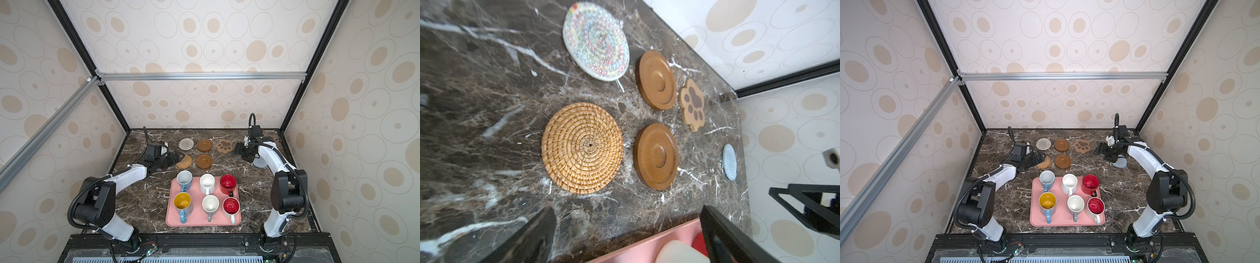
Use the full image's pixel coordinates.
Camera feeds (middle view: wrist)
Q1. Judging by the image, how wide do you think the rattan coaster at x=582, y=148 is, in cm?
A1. roughly 10.4 cm

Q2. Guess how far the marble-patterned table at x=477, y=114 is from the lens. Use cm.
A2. The depth is 13.1 cm.

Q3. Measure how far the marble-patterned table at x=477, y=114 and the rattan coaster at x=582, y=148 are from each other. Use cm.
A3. Close to 9.9 cm.

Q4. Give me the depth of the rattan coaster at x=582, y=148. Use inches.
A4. Its depth is about 7.2 in.

